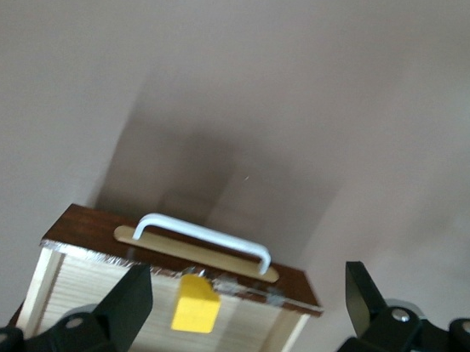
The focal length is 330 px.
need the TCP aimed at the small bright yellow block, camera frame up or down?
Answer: It has to go down to point at the small bright yellow block.
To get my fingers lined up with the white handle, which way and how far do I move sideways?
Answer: 11.9 cm left, more or less.
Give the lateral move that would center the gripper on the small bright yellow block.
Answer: Should be 7.3 cm left.
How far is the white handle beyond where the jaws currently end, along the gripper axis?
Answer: 19.8 cm forward.
